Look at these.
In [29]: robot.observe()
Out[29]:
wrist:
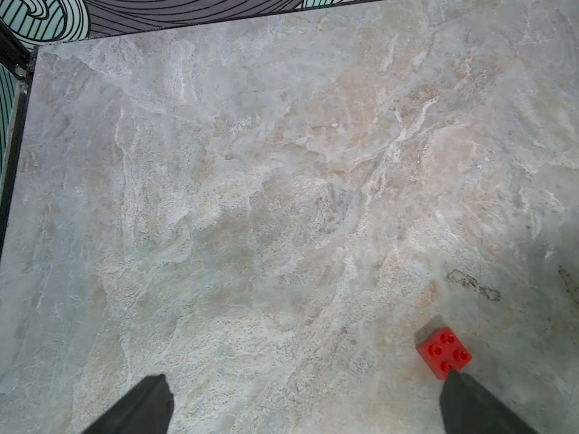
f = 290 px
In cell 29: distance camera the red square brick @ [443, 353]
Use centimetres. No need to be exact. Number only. 25
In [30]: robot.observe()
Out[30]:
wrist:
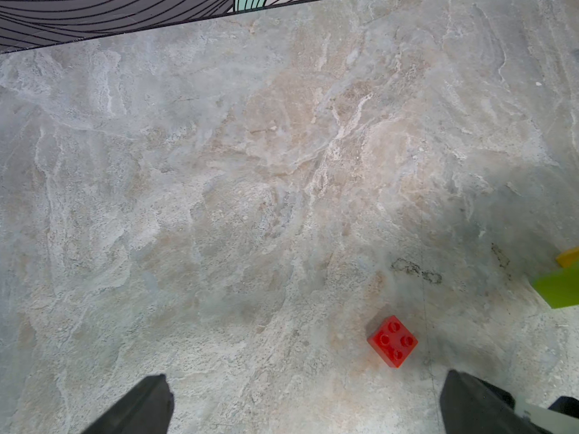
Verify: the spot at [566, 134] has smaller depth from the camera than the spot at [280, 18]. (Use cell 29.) yep
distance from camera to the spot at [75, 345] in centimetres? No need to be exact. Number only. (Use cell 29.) 29
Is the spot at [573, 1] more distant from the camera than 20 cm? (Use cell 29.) yep
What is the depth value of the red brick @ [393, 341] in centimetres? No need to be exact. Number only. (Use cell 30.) 26
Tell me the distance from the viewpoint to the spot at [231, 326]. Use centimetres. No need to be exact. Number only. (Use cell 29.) 29
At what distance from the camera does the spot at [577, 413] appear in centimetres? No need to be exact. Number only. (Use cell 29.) 24
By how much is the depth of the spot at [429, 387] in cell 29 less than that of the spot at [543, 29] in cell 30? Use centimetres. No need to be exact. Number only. 21
